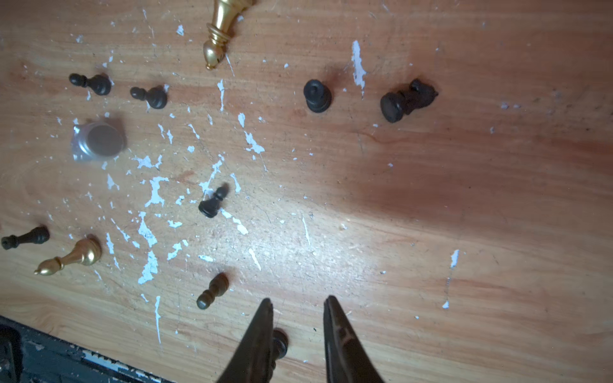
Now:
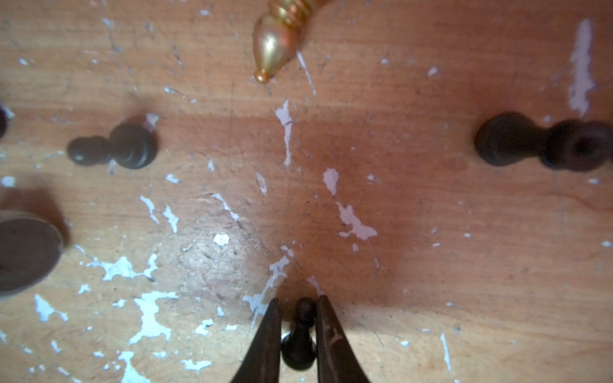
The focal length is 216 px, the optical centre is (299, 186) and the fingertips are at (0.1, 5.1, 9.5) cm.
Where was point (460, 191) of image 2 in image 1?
[304, 128]
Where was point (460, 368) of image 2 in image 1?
[315, 243]
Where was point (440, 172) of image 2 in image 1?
[293, 117]
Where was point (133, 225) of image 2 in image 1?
[153, 139]
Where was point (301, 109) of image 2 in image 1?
[228, 83]
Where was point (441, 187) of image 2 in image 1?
[294, 125]
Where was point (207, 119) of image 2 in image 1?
[188, 87]
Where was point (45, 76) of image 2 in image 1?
[128, 67]
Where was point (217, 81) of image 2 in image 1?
[193, 70]
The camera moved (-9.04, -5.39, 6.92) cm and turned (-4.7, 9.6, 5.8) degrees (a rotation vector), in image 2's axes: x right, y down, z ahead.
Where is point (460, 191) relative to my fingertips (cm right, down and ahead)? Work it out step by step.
Match in image 1: (304, 128)
Lens distortion: small
With the camera's turn undone = (304, 128) rotated by (4.7, -9.6, -5.8) degrees = (260, 109)
Parallax in x = 260 − 460 = -200 px
Pixels from centre = 260 − 299 = -39 px
Depth = (focal length × move right − pixels from centre × move ahead) ÷ parallax = (216 × (-9.04) − (-39) × 6.92) ÷ (-200) = (-1952.64 − (-269.88)) ÷ (-200) = -1682.76 ÷ (-200) = 8.4 cm
Right of the camera = (x − centre x) × depth ÷ focal length = (460 − 299) × 8.4 ÷ 216 = 6.3 cm
Down from the camera = (y − centre y) × depth ÷ focal length = (191 − 186) × 8.4 ÷ 216 = 0.2 cm
Offset = (right, down, depth) − fingertips = (6.3, 0.2, 8.4) − (0.1, 5.1, 9.5) = (6.2, -4.9, -1.1) cm
Between the fingers? no
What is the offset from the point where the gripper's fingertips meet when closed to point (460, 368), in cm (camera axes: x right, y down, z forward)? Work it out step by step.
Match in image 1: (315, 243)
Lens distortion: small
With the camera's turn undone = (315, 243) rotated by (4.7, -9.6, -5.8) degrees = (284, 224)
Parallax in x = 284 − 460 = -176 px
Pixels from centre = 284 − 299 = -15 px
Depth = (focal length × move right − pixels from centre × move ahead) ÷ parallax = (216 × (-9.04) − (-15) × 6.92) ÷ (-176) = (-1952.64 − (-103.8)) ÷ (-176) = -1848.84 ÷ (-176) = 10.5 cm
Right of the camera ≈ 7.9 cm
Down from the camera ≈ 8.3 cm
Offset = (right, down, depth) − fingertips = (7.9, 8.3, 10.5) − (0.1, 5.1, 9.5) = (7.8, 3.2, 1.0) cm
Between the fingers? no
